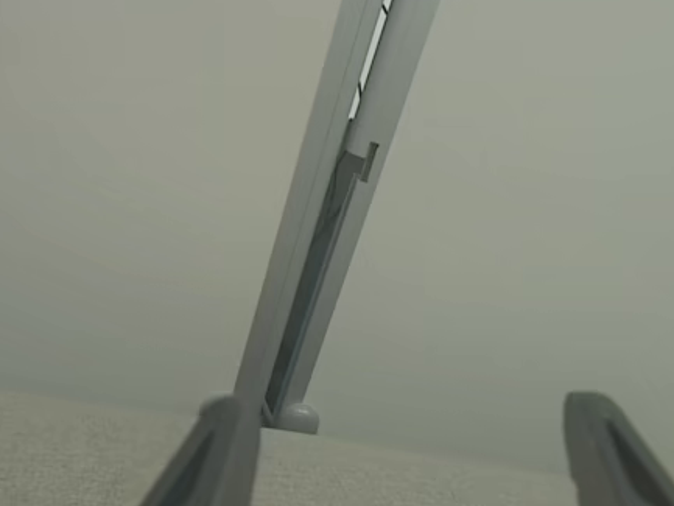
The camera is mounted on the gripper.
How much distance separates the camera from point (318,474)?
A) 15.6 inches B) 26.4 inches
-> A
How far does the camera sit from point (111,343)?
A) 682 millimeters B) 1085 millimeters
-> A
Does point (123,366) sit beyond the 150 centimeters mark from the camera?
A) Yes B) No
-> B
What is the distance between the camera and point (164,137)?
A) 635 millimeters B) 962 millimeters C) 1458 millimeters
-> A
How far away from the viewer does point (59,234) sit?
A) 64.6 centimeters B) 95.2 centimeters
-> A
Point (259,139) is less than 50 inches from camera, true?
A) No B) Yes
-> B
